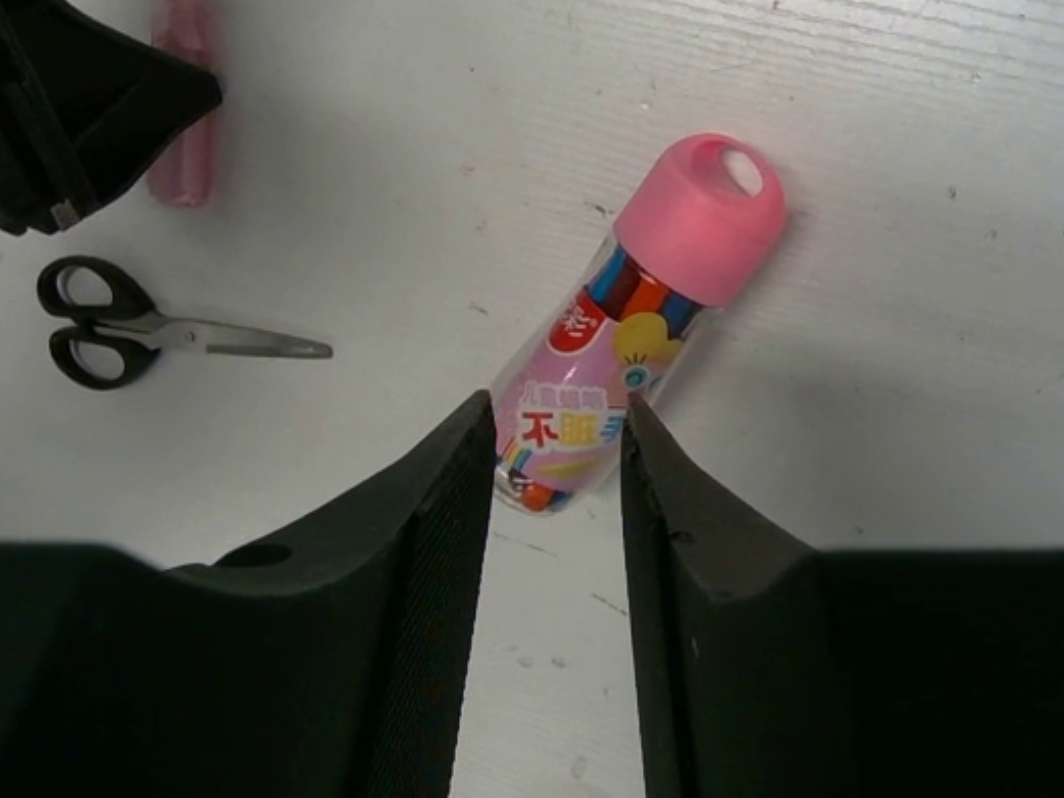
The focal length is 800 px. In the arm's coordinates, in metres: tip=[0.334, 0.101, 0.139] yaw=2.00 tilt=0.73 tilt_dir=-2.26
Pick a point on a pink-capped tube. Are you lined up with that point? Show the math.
Pink-capped tube: at (701, 225)
Where the gripper would land, going straight down: (683, 306)
Gap right in the image ≈ 0.005 m
Gap up in the image ≈ 0.024 m
Image right, in the arm's axes = (cos(yaw), sin(yaw)) = (cos(2.00), sin(2.00)) = (-0.416, 0.909)
Image up, in the arm's axes = (-sin(yaw), cos(yaw)) = (-0.909, -0.416)
Move = gap right × image right + gap up × image up = 0.005 × (-0.416, 0.909) + 0.024 × (-0.909, -0.416) = (-0.024, -0.005) m
Goal = tip + move = (0.334, 0.101) + (-0.024, -0.005) = (0.310, 0.096) m
Distance to move = √((-0.024)² + (-0.005)²) = 0.025 m
Lined up (within 0.02 m)? 0.025 ≥ 0.02, so no
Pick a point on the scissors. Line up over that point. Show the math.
Scissors: at (125, 323)
Where the gripper would land, going straight down: (683, 306)
Gap right in the image ≈ -0.268 m
Gap up in the image ≈ -0.040 m
Image right, in the arm's axes = (cos(yaw), sin(yaw)) = (cos(2.00), sin(2.00)) = (-0.416, 0.909)
Image up, in the arm's axes = (-sin(yaw), cos(yaw)) = (-0.909, -0.416)
Move = gap right × image right + gap up × image up = -0.268 × (-0.416, 0.909) + (-0.040) × (-0.909, -0.416) = (0.148, -0.227) m
Goal = tip + move = (0.334, 0.101) + (0.148, -0.227) = (0.482, -0.126) m
Distance to move = √(0.148² + (-0.227)²) = 0.271 m
Lined up before the move (within 0.02 m)? 0.271 ≥ 0.02, so no
